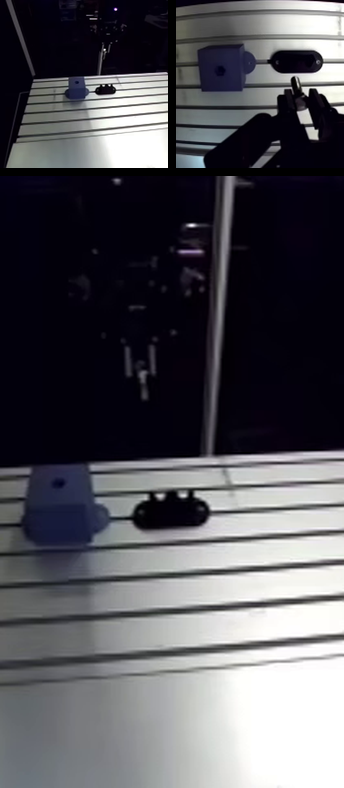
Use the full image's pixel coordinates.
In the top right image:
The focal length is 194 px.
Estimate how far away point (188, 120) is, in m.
0.43
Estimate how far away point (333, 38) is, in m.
0.38
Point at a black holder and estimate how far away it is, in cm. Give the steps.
Position in the image: (297, 62)
Endpoints: (268, 61), (323, 61)
Size in the image = 323 - 268 = 55 px
True size: about 11.2 cm
Distance from the camera = focal length * true size / size in the image = 194 * 11.2 / 55 = 39.5 cm
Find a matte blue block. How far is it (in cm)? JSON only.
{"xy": [221, 68], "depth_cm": 32.7}
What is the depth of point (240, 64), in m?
0.32
